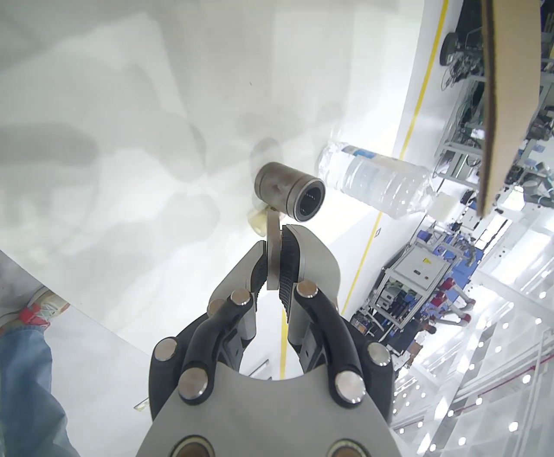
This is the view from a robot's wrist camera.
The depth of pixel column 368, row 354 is 7.5 centimeters.
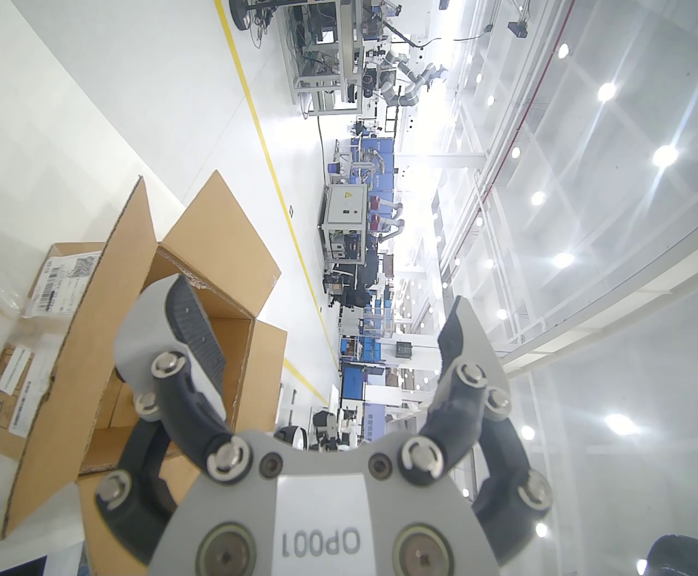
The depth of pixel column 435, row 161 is 672.8 centimeters.
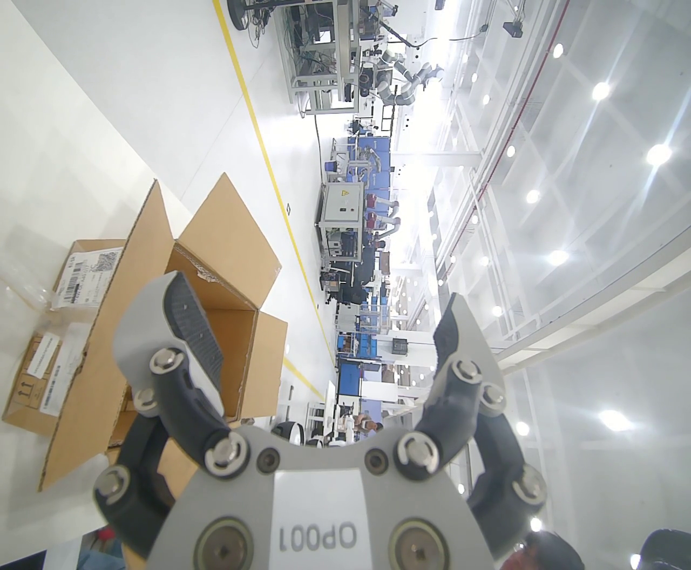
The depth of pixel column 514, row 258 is 447.1 centimeters.
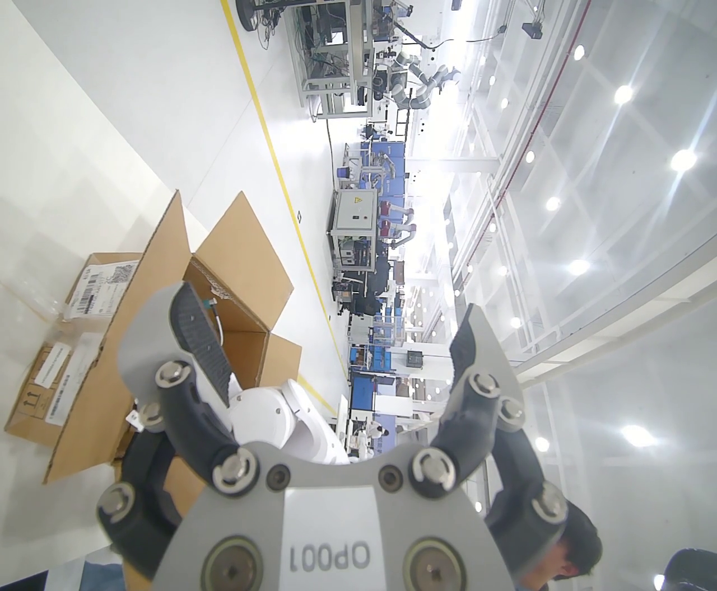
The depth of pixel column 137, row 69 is 100.9 centimeters.
